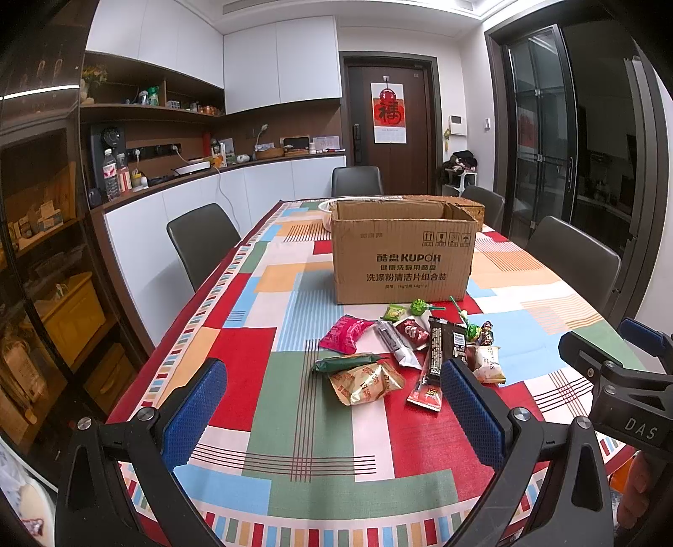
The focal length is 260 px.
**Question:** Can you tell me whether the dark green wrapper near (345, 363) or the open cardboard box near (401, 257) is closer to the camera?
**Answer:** the dark green wrapper

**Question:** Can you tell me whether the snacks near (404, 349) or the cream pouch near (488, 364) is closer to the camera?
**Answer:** the cream pouch

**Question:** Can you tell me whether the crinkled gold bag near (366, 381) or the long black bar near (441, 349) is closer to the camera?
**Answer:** the crinkled gold bag

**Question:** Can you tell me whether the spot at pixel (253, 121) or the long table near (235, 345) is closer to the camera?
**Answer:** the long table near (235, 345)

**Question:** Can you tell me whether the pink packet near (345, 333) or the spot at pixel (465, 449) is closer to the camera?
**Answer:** the spot at pixel (465, 449)

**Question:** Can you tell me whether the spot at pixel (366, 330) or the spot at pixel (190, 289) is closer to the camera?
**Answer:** the spot at pixel (366, 330)

